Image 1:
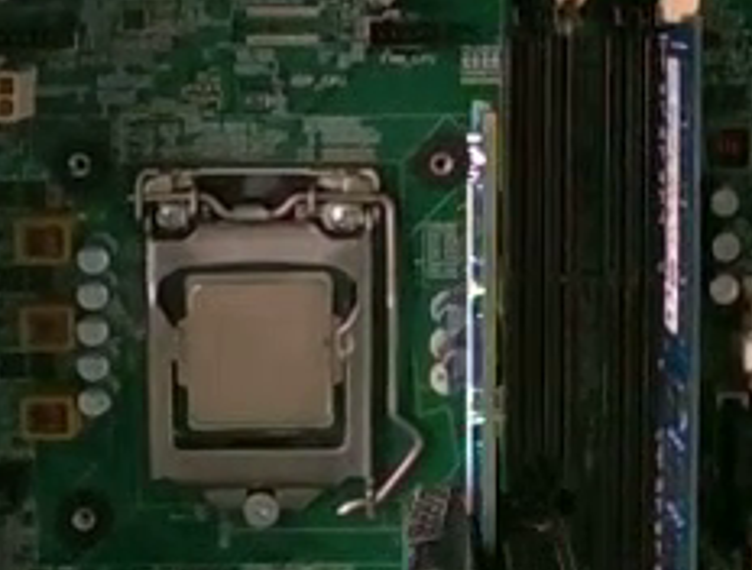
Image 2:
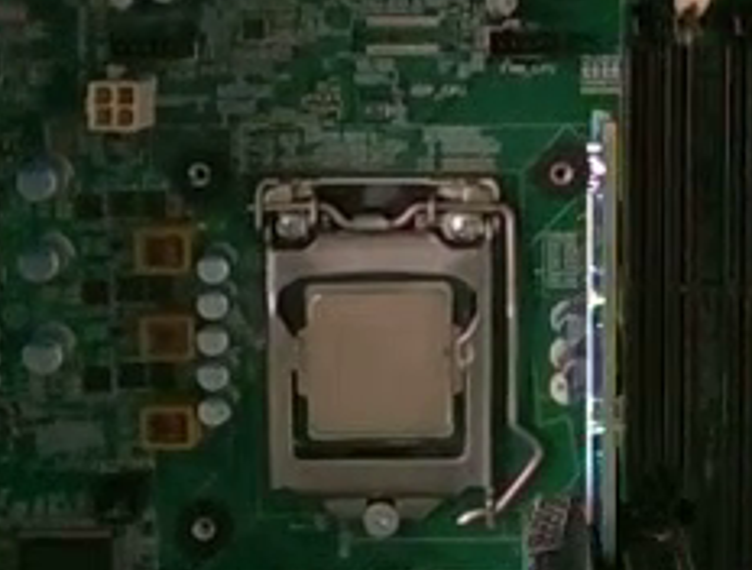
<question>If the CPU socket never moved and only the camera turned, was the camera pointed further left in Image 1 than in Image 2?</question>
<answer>No</answer>
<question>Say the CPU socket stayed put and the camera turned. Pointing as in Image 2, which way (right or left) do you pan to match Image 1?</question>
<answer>Right</answer>
